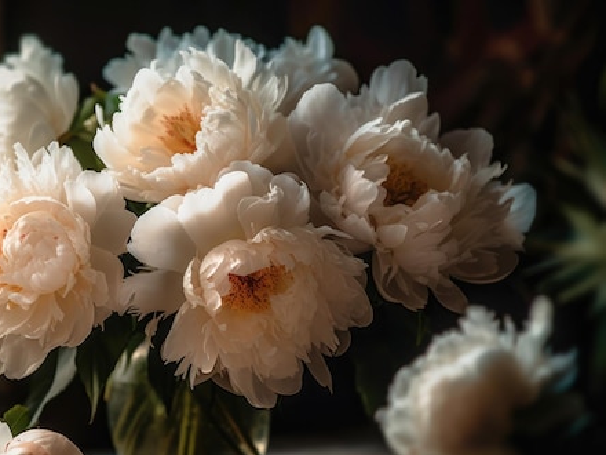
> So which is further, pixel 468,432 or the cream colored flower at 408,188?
Farther: the cream colored flower at 408,188
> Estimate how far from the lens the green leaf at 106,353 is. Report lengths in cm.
Estimated at 113.7 cm.
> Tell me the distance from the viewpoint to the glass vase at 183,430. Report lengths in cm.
Maybe 123.5 cm.
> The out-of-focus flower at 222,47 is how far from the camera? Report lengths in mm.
The out-of-focus flower at 222,47 sits about 1162 mm away.
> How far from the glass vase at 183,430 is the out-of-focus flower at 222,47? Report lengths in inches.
The distance is about 10.9 in.
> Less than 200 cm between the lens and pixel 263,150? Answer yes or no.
Yes.
